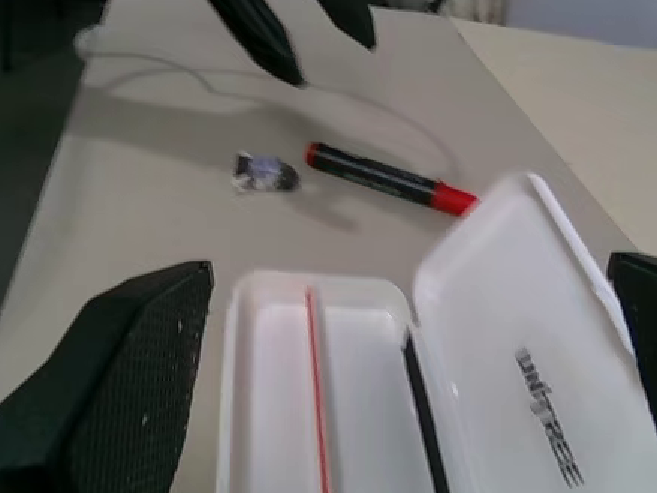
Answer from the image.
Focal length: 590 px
point (389,200) depth: 0.41 m.
real distance point (389,200) to point (303,421): 0.19 m.
depth of point (243,361): 0.28 m.
dist point (523,484) to point (78,173): 0.30 m.
